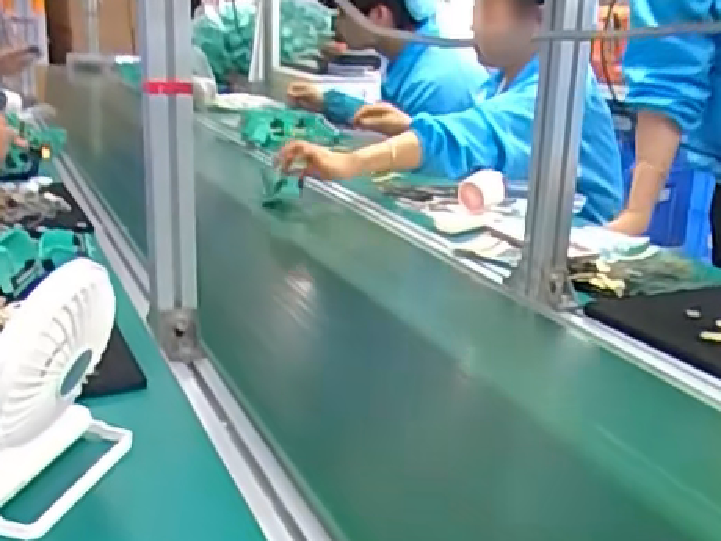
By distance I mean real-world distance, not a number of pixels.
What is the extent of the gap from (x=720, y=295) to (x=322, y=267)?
0.528m

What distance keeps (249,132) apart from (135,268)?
41.76 inches

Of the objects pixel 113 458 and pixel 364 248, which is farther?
pixel 364 248

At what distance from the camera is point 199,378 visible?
2.676 feet

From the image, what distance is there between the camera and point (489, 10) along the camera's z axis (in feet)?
6.161

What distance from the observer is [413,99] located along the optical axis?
7.597 ft

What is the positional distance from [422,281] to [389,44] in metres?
1.642

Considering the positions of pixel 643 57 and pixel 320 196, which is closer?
pixel 643 57

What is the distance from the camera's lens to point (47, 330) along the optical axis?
1.806 ft

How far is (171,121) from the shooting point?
0.846 m

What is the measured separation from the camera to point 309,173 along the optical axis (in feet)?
5.254

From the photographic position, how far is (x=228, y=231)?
1.289 metres

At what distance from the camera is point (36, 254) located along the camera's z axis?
1.059 m

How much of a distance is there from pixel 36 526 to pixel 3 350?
4.60 inches

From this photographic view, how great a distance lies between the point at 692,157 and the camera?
1.615 meters

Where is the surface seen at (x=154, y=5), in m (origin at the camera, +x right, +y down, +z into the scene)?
(-0.210, -0.269, 0.897)

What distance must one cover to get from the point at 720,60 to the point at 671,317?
0.585 m

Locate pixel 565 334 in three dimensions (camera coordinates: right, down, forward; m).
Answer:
(0.231, 0.073, 1.004)

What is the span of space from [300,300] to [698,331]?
456mm

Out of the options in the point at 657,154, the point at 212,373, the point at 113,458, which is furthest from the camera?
the point at 657,154

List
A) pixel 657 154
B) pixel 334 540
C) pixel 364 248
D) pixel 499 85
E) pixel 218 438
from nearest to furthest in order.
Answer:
pixel 334 540 → pixel 218 438 → pixel 364 248 → pixel 657 154 → pixel 499 85

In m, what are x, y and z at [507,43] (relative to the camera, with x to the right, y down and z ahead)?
(0.292, -0.454, 1.778)

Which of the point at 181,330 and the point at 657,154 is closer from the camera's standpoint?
the point at 181,330
